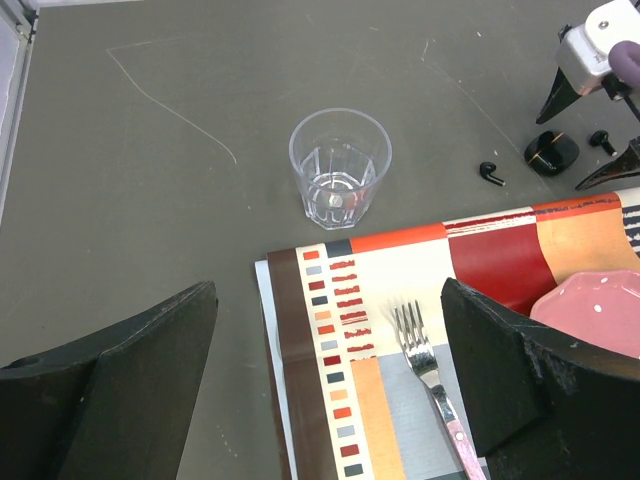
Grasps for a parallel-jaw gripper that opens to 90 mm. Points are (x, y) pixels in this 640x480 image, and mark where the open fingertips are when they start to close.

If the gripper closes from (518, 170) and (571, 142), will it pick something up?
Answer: Yes

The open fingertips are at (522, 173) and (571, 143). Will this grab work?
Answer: Yes

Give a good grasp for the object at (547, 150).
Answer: [[520, 131], [586, 170]]

